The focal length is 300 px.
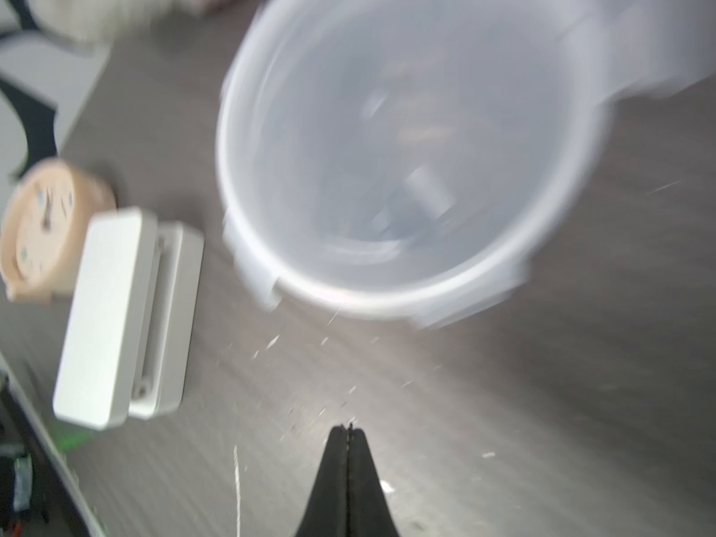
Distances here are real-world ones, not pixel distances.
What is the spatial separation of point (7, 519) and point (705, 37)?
0.593 m

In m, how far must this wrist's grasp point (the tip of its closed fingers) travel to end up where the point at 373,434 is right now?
0.103

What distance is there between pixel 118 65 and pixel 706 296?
572mm

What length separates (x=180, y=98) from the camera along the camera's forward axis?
1.050 feet

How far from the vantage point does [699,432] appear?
0.443 ft

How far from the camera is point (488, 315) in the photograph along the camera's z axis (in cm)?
17.6

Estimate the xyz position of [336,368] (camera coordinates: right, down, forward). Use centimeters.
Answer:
(-1.4, 6.4, 20.4)

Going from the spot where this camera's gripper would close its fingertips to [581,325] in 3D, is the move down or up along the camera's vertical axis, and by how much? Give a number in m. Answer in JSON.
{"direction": "up", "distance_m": 0.023}

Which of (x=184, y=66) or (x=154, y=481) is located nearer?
(x=154, y=481)

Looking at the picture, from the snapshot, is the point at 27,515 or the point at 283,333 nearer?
the point at 283,333

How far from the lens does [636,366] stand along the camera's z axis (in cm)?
14.8

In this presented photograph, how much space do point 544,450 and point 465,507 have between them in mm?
51

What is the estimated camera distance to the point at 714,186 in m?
0.150

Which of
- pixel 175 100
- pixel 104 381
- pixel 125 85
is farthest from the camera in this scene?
pixel 125 85

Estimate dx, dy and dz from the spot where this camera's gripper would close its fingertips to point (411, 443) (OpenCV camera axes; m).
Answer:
(0.031, 0.046, 0.084)

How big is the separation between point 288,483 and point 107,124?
42.3cm

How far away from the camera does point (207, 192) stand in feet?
0.921

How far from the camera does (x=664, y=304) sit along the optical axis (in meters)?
0.148

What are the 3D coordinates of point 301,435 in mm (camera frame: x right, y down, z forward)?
(-38, 106, 204)

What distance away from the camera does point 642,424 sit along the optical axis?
143 mm

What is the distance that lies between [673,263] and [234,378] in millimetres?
279

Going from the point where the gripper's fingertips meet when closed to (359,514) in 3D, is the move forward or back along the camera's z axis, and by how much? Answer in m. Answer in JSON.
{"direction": "back", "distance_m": 0.027}

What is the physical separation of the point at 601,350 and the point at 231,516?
25.4 cm

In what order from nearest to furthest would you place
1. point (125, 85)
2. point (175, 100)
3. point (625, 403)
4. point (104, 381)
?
point (625, 403), point (104, 381), point (175, 100), point (125, 85)

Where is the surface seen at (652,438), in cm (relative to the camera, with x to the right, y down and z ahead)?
(13.9, 7.5, 14.0)

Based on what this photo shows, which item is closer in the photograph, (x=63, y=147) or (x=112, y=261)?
(x=112, y=261)

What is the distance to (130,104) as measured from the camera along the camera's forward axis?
1.154 ft
